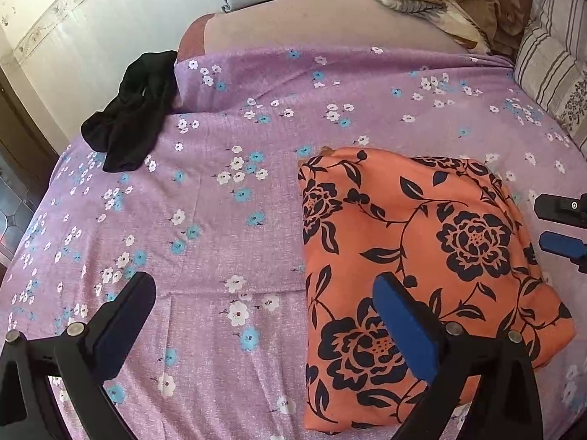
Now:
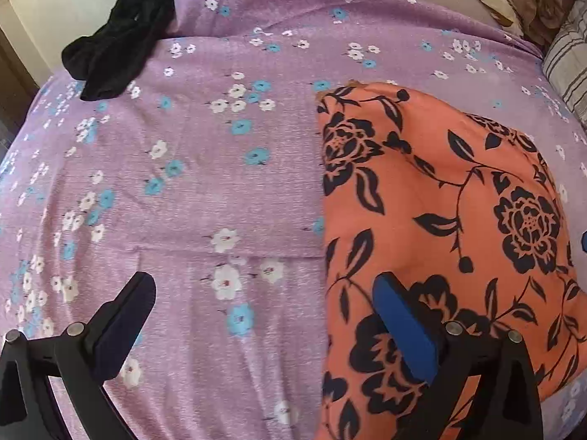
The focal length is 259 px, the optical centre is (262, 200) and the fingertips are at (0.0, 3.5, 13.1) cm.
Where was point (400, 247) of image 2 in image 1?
[350, 275]
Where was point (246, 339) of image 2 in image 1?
[254, 353]
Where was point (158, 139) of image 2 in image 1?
[178, 208]
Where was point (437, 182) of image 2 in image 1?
[385, 223]
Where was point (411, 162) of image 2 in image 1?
[365, 210]
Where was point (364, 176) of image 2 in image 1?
[326, 228]
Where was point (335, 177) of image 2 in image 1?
[309, 230]
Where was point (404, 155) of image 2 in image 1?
[360, 206]
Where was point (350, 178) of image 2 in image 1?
[318, 230]
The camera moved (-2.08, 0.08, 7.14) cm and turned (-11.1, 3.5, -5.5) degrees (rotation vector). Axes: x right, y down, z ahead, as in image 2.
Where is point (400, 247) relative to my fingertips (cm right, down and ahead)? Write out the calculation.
Same point in image 1: (350, 275)
Lens distortion: too large to triangulate
Depth ≈ 11.8 cm
Right of the camera ≈ 7.1 cm
Down from the camera ≈ 2.4 cm
Offset = (right, down, depth) − fingertips = (7.1, 2.4, 11.8) − (0.0, 3.5, 13.1) = (7.1, -1.1, -1.3) cm
Is that point where the fingertips would close? no
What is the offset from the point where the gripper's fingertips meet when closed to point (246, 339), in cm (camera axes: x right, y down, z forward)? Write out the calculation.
Same point in image 1: (254, 353)
Lens distortion: too large to triangulate
Depth ≈ 15.7 cm
Right of the camera ≈ -1.1 cm
Down from the camera ≈ 9.4 cm
Offset = (right, down, depth) − fingertips = (-1.1, 9.4, 15.7) − (0.0, 3.5, 13.1) = (-1.1, 5.9, 2.6) cm
Is that point where the fingertips would close? no
